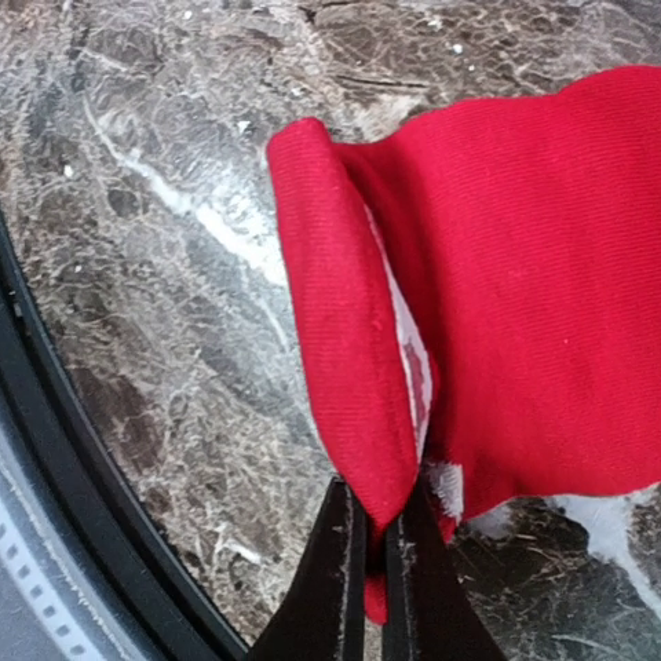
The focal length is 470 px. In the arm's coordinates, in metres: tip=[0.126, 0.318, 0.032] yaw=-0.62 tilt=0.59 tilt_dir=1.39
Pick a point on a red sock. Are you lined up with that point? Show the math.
Red sock: at (601, 247)
Going straight down, the gripper lands at: (406, 456)
Error right in the image: about 0.038 m
Error up in the image: about 0.045 m
Image right, in the arm's axes = (cos(yaw), sin(yaw)) = (cos(-0.62), sin(-0.62)) = (0.814, -0.581)
Image up, in the arm's axes = (-sin(yaw), cos(yaw)) = (0.581, 0.814)
Move = error right * image right + error up * image up = 0.038 * (0.814, -0.581) + 0.045 * (0.581, 0.814) = (0.057, 0.015) m
Goal = tip + move = (0.126, 0.318) + (0.057, 0.015) = (0.183, 0.333) m
Length of the move = sqrt(0.057^2 + 0.015^2) = 0.059 m
Lined up (within 0.02 m)? 0.059 >= 0.02, so no
